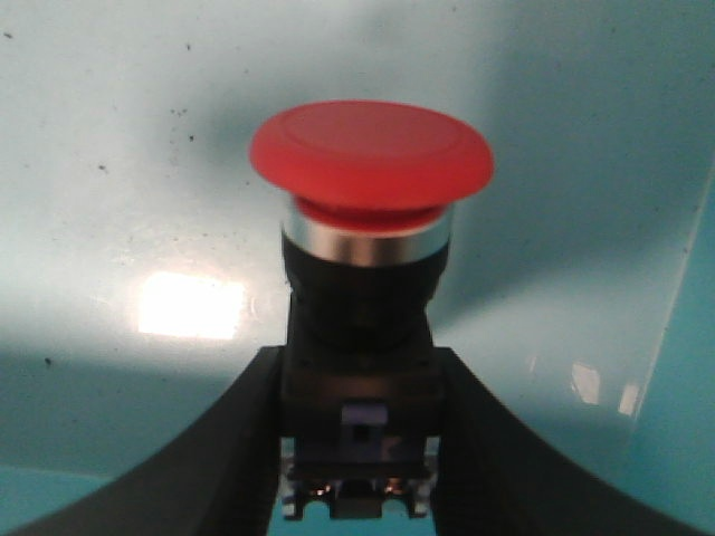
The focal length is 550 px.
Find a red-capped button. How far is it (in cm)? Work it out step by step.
Location: (355, 155)
Edges: (250, 158), (490, 155)
Span in the image = sqrt((490 - 250)^2 + (158 - 155)^2) = 240 px
True span ≈ 3.9 cm
Depth = focal length * true span / span in the image = 550 * 3.9 / 240 = 8.9 cm
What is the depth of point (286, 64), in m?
0.135
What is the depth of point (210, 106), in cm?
13.8
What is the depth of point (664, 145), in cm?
13.9
